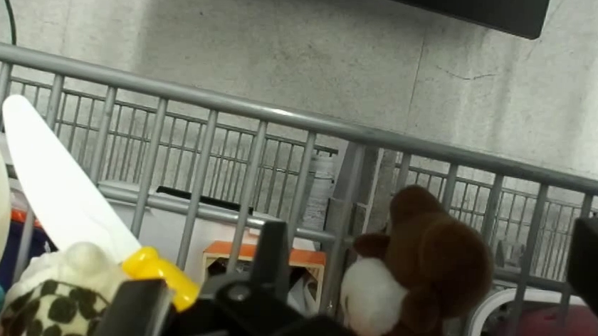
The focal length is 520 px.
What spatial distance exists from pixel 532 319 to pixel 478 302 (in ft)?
1.757

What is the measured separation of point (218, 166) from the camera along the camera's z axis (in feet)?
2.835

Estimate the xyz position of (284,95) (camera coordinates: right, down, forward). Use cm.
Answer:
(-2.5, -12.9, 94.7)

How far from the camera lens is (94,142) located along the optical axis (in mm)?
871

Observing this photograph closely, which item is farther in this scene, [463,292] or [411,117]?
[411,117]

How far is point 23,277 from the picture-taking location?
0.191 metres

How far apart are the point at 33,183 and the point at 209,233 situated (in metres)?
0.432

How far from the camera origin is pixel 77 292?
184 millimetres

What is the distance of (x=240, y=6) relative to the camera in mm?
947

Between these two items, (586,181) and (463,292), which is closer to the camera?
(463,292)

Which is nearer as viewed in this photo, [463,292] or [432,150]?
[463,292]

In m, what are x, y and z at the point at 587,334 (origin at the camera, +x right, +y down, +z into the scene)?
(0.346, 0.201, 0.597)

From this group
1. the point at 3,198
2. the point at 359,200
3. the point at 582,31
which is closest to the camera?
the point at 3,198

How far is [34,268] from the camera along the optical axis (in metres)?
0.194

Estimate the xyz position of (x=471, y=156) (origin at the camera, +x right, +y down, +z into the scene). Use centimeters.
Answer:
(7.2, -0.5, 21.2)

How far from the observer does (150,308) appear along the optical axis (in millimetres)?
107

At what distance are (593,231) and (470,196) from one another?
0.722 meters

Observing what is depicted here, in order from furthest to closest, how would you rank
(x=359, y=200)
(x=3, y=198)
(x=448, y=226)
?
1. (x=359, y=200)
2. (x=3, y=198)
3. (x=448, y=226)

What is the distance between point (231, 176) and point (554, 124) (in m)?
0.602

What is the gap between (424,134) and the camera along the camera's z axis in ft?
3.104

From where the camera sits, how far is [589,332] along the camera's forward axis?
0.600m

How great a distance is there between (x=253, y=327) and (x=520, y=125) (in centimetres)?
95.0

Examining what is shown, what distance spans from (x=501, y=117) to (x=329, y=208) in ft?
1.300
